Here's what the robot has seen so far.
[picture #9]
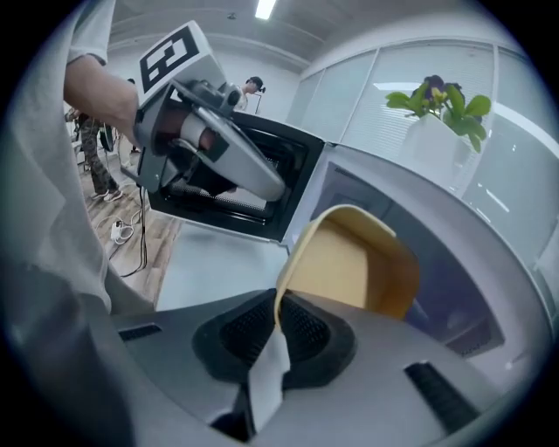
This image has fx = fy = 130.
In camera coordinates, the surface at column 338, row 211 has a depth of eleven centimetres.
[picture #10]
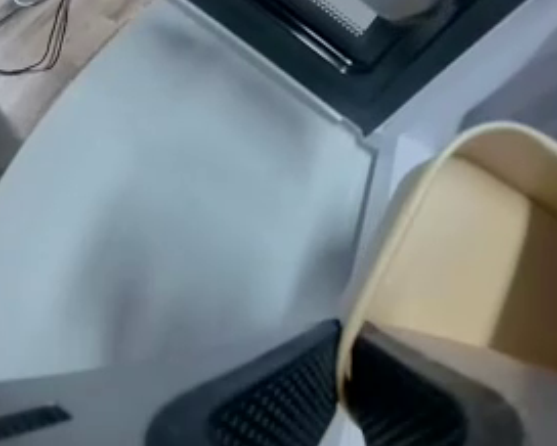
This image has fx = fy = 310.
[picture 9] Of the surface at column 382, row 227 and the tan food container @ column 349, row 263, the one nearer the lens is the surface at column 382, row 227.
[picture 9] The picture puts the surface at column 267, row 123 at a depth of seventeen centimetres.
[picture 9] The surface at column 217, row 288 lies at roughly twenty centimetres from the camera.
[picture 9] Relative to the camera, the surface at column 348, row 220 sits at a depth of twelve centimetres.
